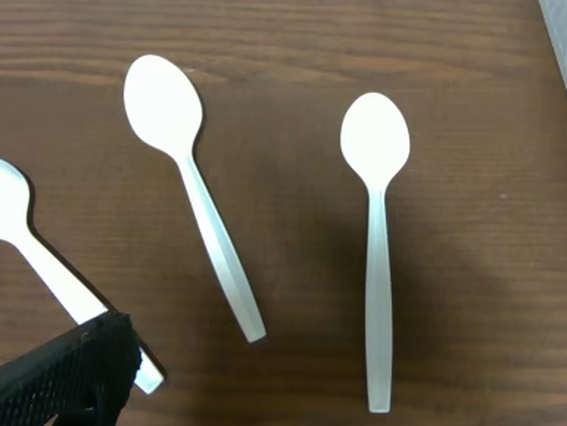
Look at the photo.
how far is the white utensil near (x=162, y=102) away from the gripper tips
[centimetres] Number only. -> 20.9
